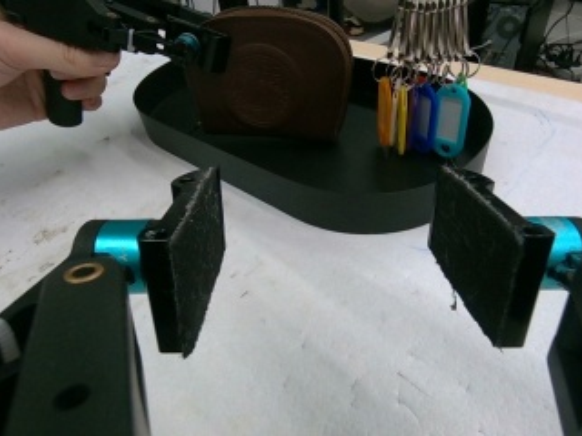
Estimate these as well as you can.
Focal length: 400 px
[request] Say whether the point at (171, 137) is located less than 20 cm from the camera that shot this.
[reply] no
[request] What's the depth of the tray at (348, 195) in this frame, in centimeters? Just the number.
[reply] 20.4
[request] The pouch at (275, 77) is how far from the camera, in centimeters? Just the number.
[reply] 25.5
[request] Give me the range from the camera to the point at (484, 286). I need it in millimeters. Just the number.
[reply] 85
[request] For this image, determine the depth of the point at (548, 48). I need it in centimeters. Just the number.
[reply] 164.9
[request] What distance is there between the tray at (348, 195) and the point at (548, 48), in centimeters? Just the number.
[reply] 192.9
